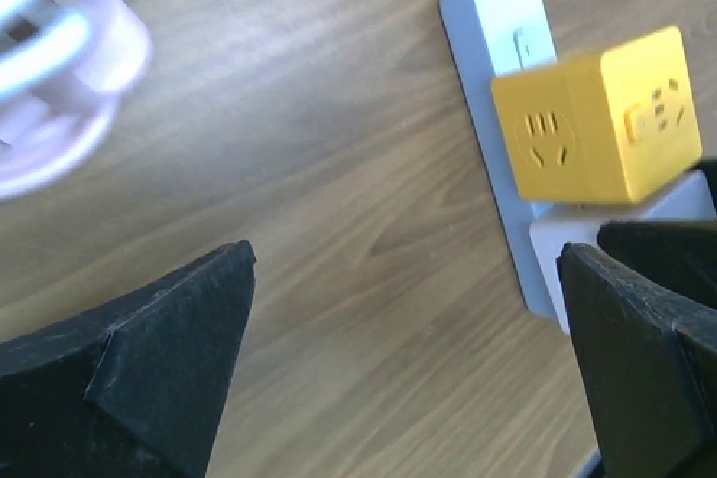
From the camera's view, which side of the pink adapter at (28, 140) faces away from the yellow cube socket at (600, 126), right or left, so a sideways reach there won't hit the yellow cube socket at (600, 126)?
Answer: left
When swapping the pink adapter at (28, 140) and the yellow cube socket at (600, 126), which object travels toward the right of the frame: the pink adapter at (28, 140) or the yellow cube socket at (600, 126)?
Answer: the pink adapter
